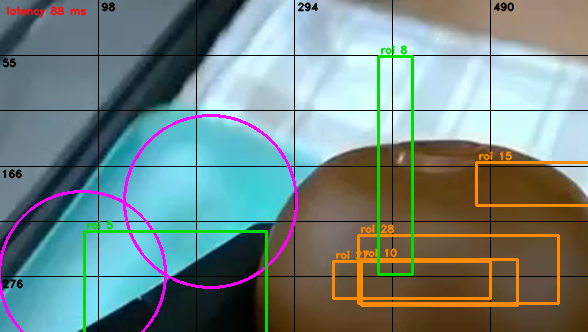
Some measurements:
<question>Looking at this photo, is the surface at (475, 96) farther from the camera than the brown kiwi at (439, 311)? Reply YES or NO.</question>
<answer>YES.</answer>
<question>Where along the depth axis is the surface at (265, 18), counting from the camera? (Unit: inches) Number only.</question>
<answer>14.1</answer>
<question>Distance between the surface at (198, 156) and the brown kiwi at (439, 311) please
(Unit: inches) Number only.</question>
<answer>8.9</answer>
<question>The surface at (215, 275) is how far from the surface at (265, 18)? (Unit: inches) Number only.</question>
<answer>11.4</answer>
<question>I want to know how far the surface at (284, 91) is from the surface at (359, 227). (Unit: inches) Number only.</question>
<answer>10.1</answer>
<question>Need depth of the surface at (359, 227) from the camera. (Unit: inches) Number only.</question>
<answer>2.8</answer>
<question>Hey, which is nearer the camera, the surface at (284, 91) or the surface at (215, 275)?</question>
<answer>surface at (215, 275)</answer>
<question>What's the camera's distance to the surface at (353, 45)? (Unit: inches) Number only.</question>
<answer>13.2</answer>
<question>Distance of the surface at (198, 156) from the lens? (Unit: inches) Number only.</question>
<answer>11.2</answer>
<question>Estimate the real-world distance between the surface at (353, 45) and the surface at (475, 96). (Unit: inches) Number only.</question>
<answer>2.9</answer>
